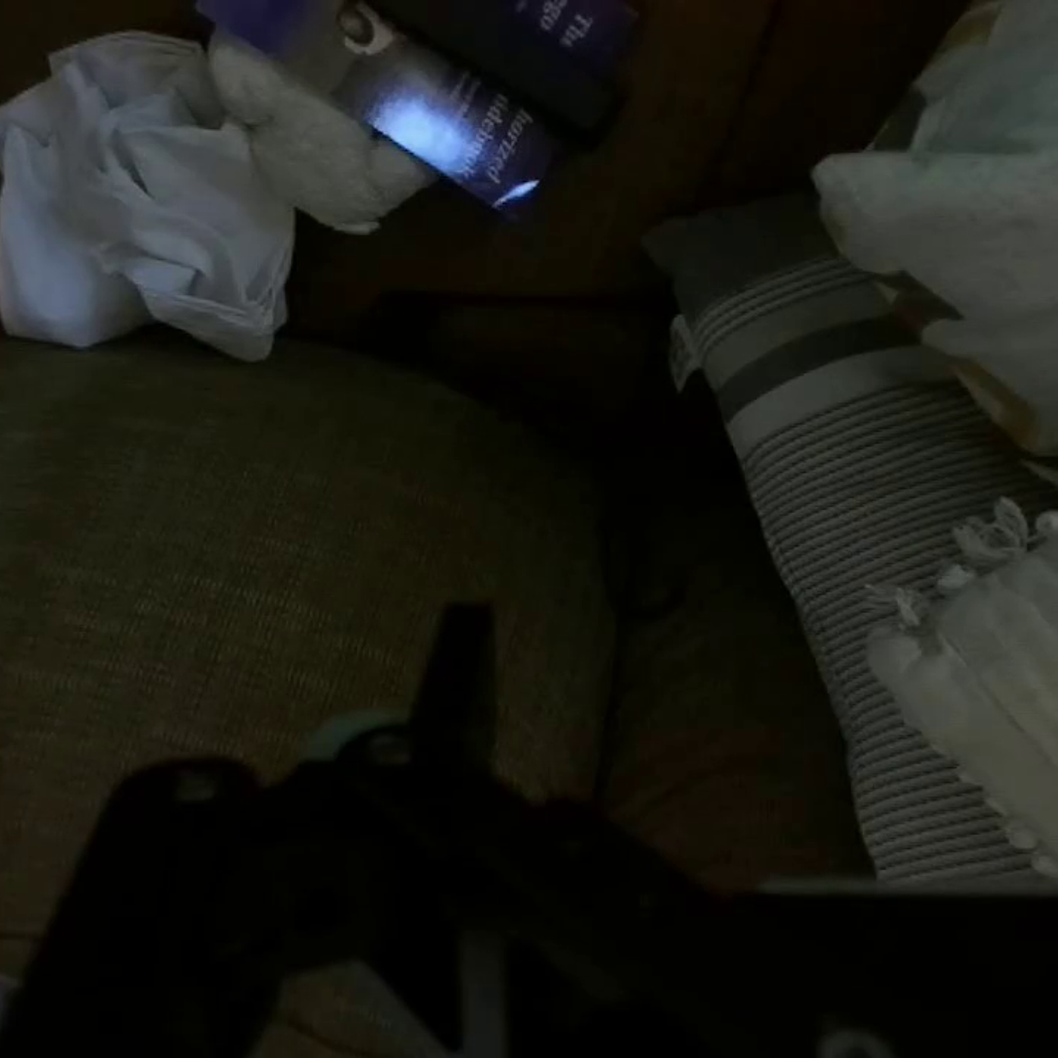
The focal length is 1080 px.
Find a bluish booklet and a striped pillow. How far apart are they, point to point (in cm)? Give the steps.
Bluish booklet: pixel (447, 115), depth: about 69.6 cm
Striped pillow: pixel (879, 460), depth: about 63.6 cm
Difference across the image: about 34.7 cm
Depth difference = 69.6 - 63.6 = 6.0 cm
Straight-line distance = sqrt(difference across the image^2 + depth difference^2) = sqrt(34.7^2 + 6.0^2) = 35.2 cm
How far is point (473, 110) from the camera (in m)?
0.701
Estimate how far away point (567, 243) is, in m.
0.768
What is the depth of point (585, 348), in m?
0.807
